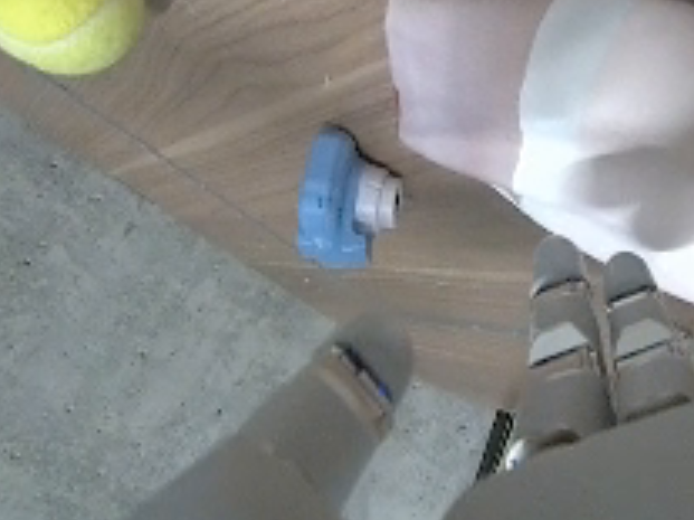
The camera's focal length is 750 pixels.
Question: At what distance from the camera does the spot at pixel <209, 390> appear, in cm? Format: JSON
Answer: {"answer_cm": 130.9}

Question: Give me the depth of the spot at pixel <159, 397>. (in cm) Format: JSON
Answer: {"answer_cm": 128.0}

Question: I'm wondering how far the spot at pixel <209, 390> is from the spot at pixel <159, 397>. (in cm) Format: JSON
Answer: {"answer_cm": 7.3}

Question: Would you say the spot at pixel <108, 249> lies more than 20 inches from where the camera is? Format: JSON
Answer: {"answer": true}

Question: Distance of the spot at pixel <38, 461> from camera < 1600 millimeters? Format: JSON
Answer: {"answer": true}

